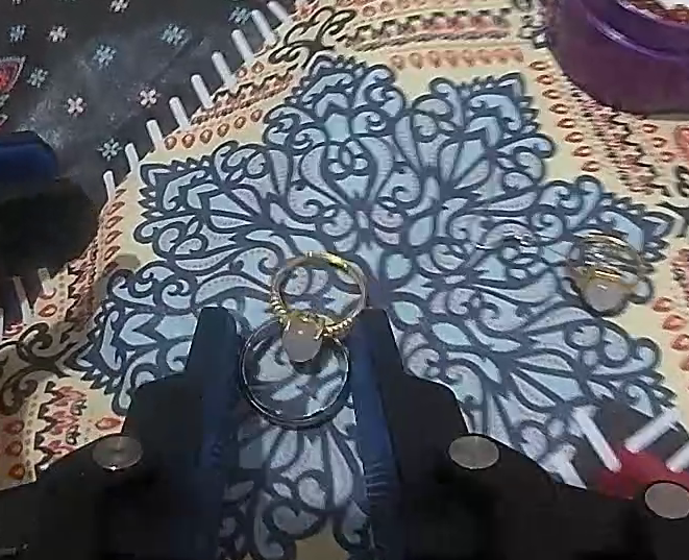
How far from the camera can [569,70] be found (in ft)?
0.544

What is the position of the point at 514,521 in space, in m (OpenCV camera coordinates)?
(0.020, 0.029, 0.071)

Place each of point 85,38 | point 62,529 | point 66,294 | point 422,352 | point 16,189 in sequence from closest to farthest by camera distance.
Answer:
point 62,529
point 16,189
point 422,352
point 66,294
point 85,38

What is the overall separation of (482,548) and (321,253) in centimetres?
8.2

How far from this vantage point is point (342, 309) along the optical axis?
0.136 m

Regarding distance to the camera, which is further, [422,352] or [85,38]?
[85,38]

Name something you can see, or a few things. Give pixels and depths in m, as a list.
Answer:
- patterned bedspread (409, 203): 0.147 m

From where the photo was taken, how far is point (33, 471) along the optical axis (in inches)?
4.73

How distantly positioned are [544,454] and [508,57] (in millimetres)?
109

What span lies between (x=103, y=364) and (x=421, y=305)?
0.070m

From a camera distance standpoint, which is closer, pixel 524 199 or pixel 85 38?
pixel 524 199

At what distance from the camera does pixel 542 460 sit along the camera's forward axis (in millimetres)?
117

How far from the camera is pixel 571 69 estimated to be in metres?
0.165

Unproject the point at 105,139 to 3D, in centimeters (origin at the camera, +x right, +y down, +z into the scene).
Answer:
(-6.9, -3.9, 17.4)

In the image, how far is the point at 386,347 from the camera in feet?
0.363

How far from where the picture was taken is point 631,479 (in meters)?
0.114

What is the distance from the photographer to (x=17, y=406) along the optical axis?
0.427ft

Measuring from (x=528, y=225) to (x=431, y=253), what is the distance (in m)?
0.025
